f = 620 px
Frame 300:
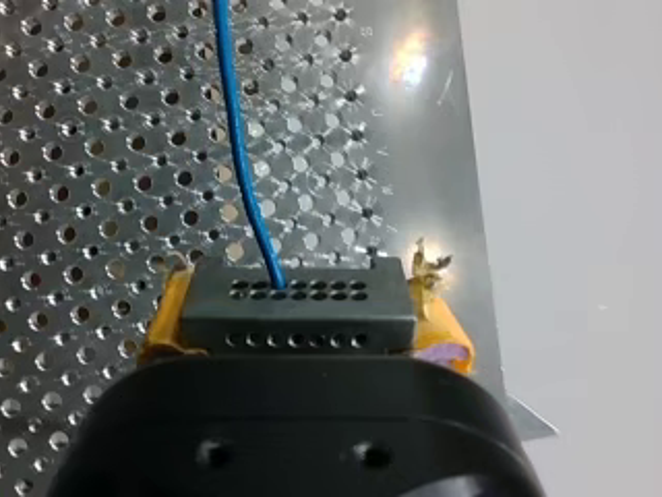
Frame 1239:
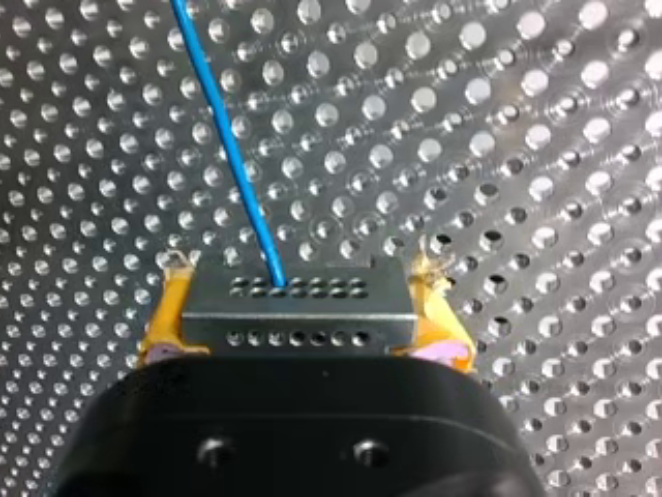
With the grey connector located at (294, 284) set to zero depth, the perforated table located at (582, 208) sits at 12.2cm.
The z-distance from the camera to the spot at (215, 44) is 25.6cm.
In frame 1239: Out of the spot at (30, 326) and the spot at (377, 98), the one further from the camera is the spot at (30, 326).
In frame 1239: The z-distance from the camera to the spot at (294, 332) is 11.2cm.
